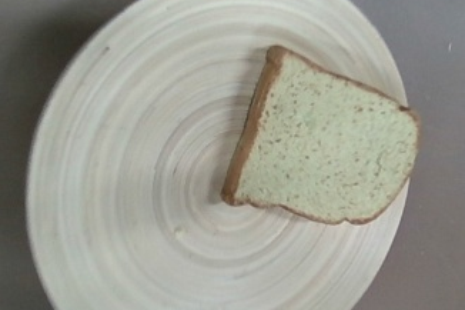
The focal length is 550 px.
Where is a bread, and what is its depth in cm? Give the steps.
Location: (325, 150)
Opposite edges: (304, 217), (350, 78)
Size in pixels = √((350 - 304)² + (217 - 78)²) = 146 px
Actual size ≈ 10.8 cm
Depth = focal length · actual size / size in pixels = 550 · 10.8 / 146 = 40.7 cm
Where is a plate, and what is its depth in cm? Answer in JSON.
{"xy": [187, 289], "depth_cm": 41.2}
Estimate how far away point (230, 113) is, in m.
0.39
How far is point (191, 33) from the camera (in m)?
0.35
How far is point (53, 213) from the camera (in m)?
0.33
